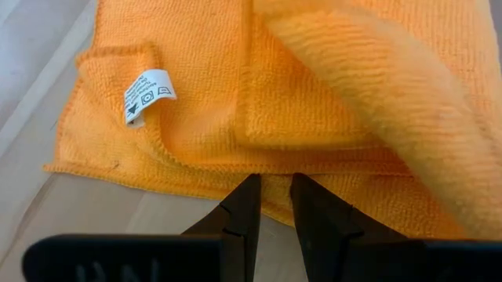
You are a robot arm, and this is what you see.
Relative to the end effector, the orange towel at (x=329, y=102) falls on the right.
